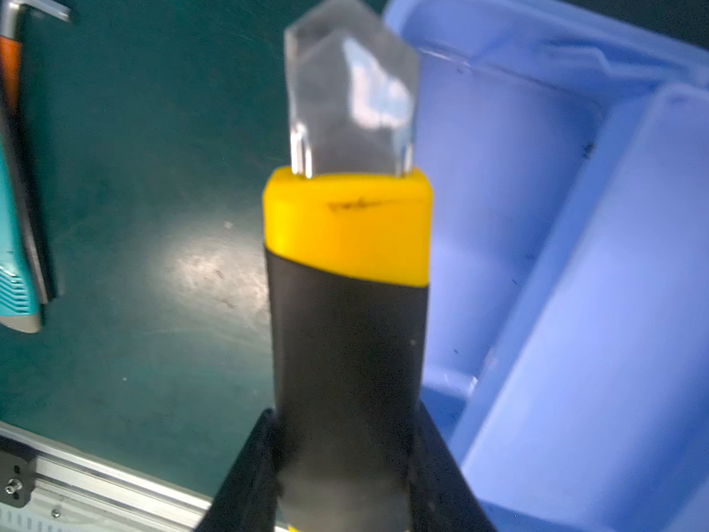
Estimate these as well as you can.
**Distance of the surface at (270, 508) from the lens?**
It's 8.2 cm away.

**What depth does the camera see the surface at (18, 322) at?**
Approximately 23.8 cm.

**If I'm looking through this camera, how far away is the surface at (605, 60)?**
Estimated at 14.1 cm.

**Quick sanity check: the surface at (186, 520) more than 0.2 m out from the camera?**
Yes.

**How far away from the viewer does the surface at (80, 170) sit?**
I'd estimate 21.2 cm.

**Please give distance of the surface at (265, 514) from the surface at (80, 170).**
Approximately 25.1 cm.

